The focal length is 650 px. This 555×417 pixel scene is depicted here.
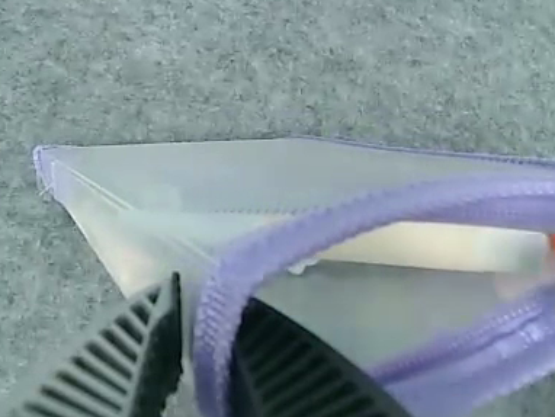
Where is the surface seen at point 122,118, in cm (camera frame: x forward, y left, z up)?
(31.6, 7.6, 4.4)

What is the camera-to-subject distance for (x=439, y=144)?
1.216 ft

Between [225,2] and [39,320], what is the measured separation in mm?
190

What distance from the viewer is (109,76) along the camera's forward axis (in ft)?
1.048

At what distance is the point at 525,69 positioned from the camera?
1.323 feet

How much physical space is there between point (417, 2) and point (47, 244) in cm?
25.3

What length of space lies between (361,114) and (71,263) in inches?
6.77

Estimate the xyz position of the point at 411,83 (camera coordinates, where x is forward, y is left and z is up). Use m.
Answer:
(0.375, -0.076, 0.071)

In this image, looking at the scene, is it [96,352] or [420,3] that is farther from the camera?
[420,3]

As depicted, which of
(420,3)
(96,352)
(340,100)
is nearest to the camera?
(96,352)

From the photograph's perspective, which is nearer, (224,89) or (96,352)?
(96,352)

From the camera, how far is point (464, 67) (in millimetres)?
389

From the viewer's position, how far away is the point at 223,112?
33.4 centimetres

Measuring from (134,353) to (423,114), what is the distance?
296 mm

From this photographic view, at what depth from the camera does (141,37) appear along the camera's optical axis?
1.082 ft

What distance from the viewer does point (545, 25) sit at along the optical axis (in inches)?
16.44

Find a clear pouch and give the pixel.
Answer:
(297, 256)

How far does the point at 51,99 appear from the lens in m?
0.307
